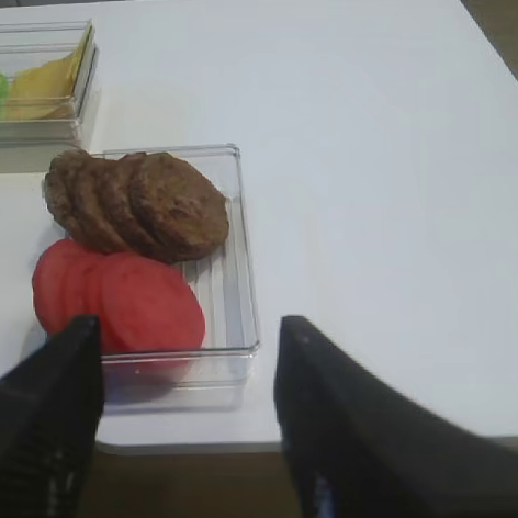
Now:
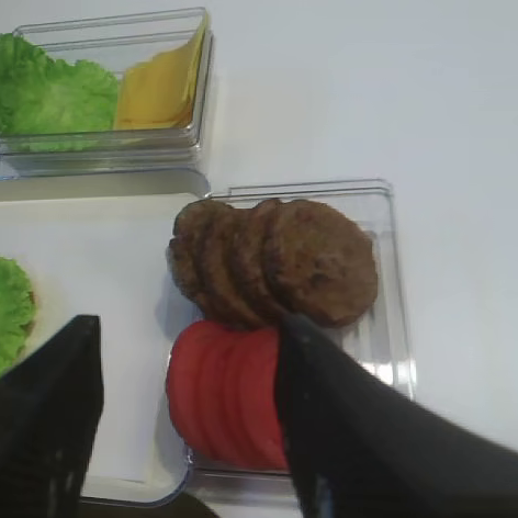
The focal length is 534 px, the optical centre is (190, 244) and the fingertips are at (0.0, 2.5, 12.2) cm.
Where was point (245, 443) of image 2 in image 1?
[105, 330]
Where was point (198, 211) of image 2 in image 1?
[73, 155]
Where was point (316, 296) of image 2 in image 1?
[174, 223]
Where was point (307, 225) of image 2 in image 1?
[169, 171]
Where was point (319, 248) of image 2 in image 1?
[179, 191]
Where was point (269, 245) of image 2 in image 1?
[135, 179]
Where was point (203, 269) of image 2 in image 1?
[75, 195]
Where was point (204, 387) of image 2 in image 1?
[68, 288]
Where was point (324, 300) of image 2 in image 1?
[181, 227]
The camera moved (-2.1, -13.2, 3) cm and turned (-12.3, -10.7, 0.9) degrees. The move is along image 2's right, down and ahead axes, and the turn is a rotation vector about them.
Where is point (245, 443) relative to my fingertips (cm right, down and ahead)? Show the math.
Match in image 1: (105, 330)
Lens distortion: small
Without the rotation = (105, 330) rotated by (12.3, 10.7, -0.9) degrees = (207, 214)
Parallax in y = 214 − 443 = -229 px
Pixels from centre = 214 − 244 = -30 px
Depth = (focal length × move down − pixels from centre × move ahead) ÷ parallax = (534 × (-13.2) − (-30) × 3) ÷ (-229) = (-7048.8 − (-90)) ÷ (-229) = -6958.8 ÷ (-229) = 30.4 cm
Right of the camera = (x − centre x) × depth ÷ focal length = (245 − 190) × 30.4 ÷ 534 = 3.1 cm
Down from the camera = (y − centre y) × depth ÷ focal length = (443 − 244) × 30.4 ÷ 534 = 11.3 cm
Offset = (right, down, depth) − fingertips = (3.1, 11.3, 30.4) − (0.0, 2.5, 12.2) = (3.1, 8.8, 18.2) cm
Would the fingertips close on that exact spot? no
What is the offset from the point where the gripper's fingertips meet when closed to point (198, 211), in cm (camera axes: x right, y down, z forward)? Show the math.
Match in image 1: (73, 155)
Lens distortion: small
Without the rotation = (73, 155) rotated by (12.3, 10.7, -0.9) degrees = (169, 35)
Parallax in y = 35 − 211 = -176 px
Pixels from centre = 35 − 244 = -209 px
Depth = (focal length × move down − pixels from centre × move ahead) ÷ parallax = (534 × (-13.2) − (-209) × 3) ÷ (-176) = (-7048.8 − (-627)) ÷ (-176) = -6421.8 ÷ (-176) = 36.5 cm
Right of the camera = (x − centre x) × depth ÷ focal length = (198 − 190) × 36.5 ÷ 534 = 0.5 cm
Down from the camera = (y − centre y) × depth ÷ focal length = (211 − 244) × 36.5 ÷ 534 = -2.3 cm
Offset = (right, down, depth) − fingertips = (0.5, -2.3, 36.5) − (0.0, 2.5, 12.2) = (0.5, -4.8, 24.3) cm
Would the fingertips close on that exact spot? no
